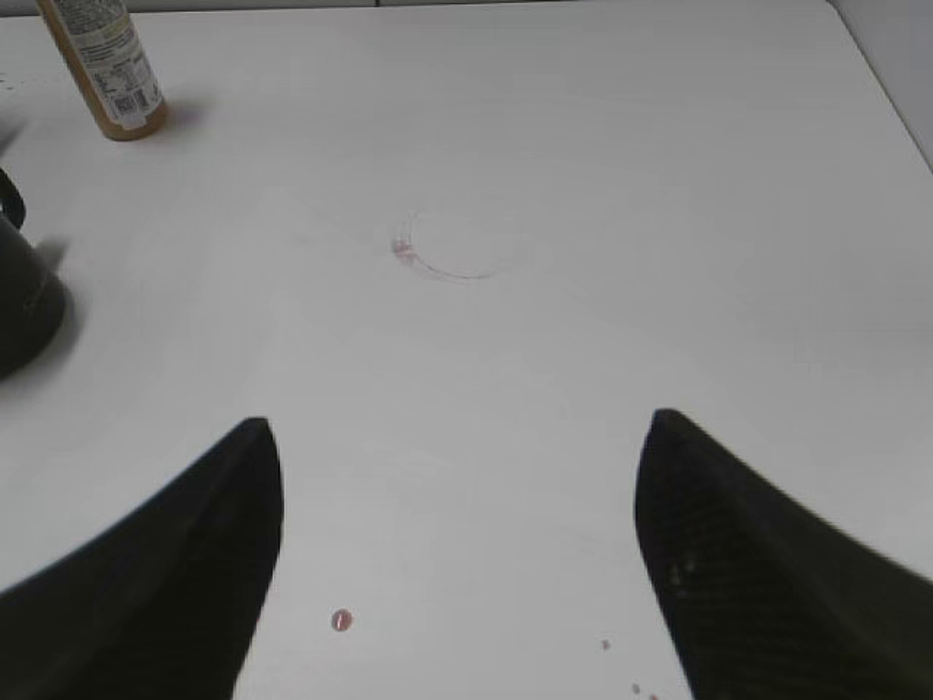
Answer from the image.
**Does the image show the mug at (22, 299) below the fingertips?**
no

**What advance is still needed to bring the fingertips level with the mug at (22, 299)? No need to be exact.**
256 mm

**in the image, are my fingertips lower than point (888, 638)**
no

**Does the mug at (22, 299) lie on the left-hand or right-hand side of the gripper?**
left

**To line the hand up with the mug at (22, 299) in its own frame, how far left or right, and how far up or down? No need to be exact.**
left: 226 mm, down: 72 mm

